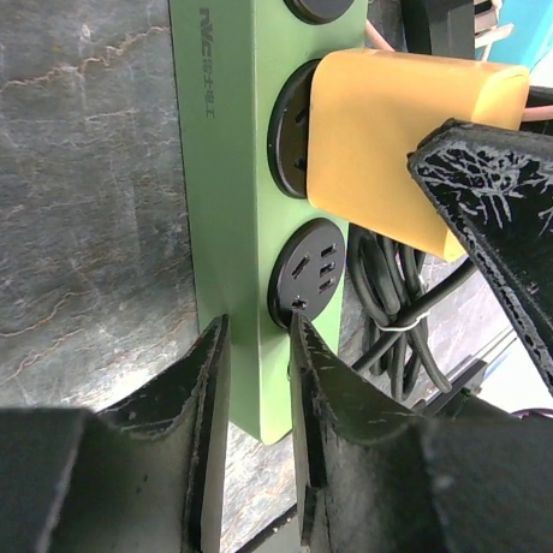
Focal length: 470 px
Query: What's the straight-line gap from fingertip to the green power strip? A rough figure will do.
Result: 8 cm, roughly.
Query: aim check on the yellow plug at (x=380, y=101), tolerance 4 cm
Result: Nope.
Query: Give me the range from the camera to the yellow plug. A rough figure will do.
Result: 11 cm.
